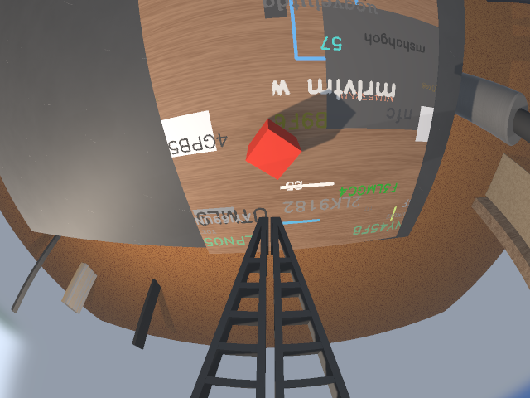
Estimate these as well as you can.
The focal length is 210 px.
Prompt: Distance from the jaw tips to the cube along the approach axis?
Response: ~7.6 cm.

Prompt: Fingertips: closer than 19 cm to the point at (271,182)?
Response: Yes.

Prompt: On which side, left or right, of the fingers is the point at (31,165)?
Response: Left.

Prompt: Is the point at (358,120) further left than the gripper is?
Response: No.

